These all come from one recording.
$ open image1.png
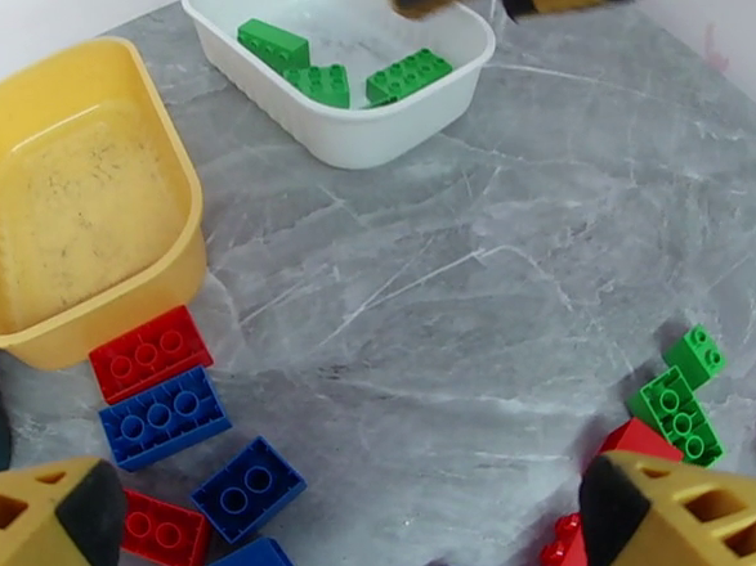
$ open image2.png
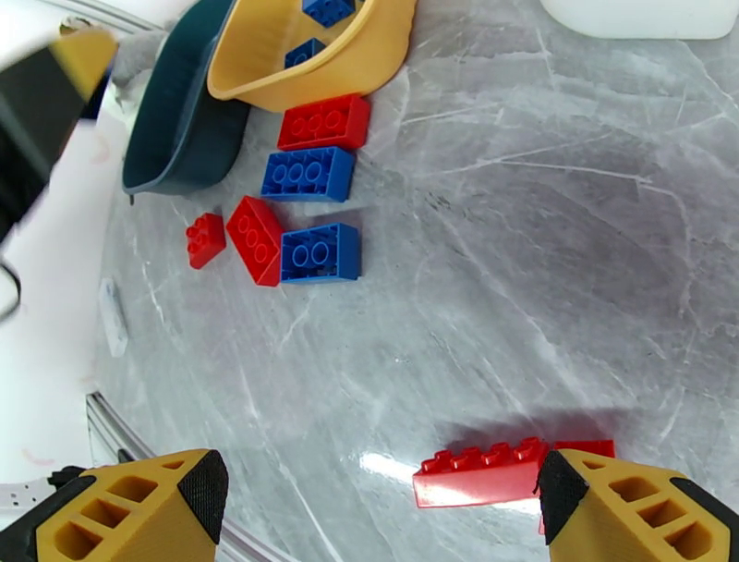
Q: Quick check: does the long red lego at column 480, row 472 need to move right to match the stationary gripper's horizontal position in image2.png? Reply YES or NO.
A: NO.
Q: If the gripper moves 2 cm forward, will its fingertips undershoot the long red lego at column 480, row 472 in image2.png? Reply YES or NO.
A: YES.
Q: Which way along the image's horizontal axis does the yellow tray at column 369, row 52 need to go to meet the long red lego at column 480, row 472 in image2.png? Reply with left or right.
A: right
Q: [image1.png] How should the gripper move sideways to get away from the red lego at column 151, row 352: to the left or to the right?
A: right
